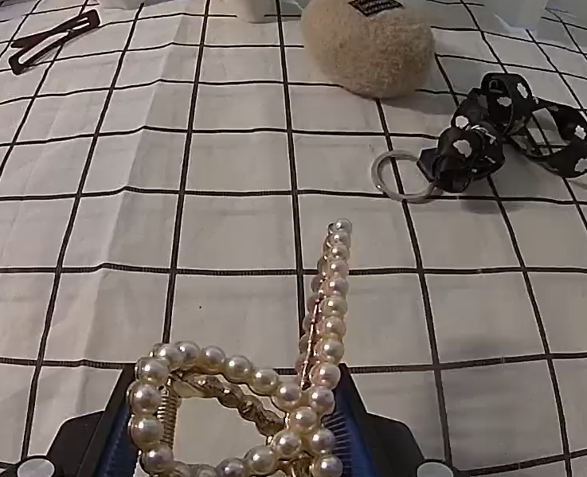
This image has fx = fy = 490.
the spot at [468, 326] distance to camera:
6.8 in
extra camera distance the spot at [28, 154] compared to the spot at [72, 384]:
2.6 in
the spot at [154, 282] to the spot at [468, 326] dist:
4.7 in
